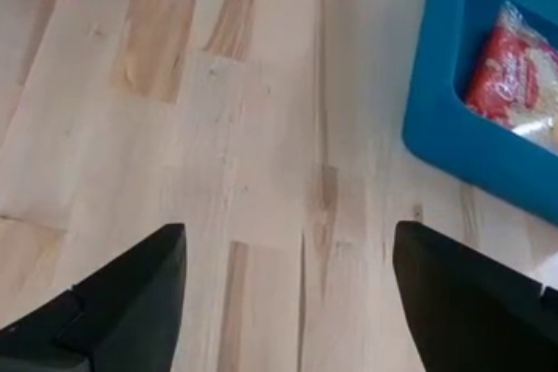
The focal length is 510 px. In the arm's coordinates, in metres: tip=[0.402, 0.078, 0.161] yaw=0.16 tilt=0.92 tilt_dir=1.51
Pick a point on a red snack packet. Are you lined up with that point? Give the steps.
Red snack packet: at (525, 93)
Spot straight below the gripper: (182, 369)
Error right in the image ≈ 0.255 m
Error up in the image ≈ 0.212 m
Image right, in the arm's axes = (cos(yaw), sin(yaw)) = (cos(0.16), sin(0.16)) = (0.987, 0.159)
Image up, in the arm's axes = (-sin(yaw), cos(yaw)) = (-0.159, 0.987)
Move = error right × image right + error up × image up = 0.255 × (0.987, 0.159) + 0.212 × (-0.159, 0.987) = (0.218, 0.250) m
New position = tip + move = (0.402, 0.078) + (0.218, 0.250) = (0.620, 0.328) m
Length of the move = √(0.218² + 0.250²) = 0.332 m
Lined up (within 0.02 m)? 0.332 ≥ 0.02, so no
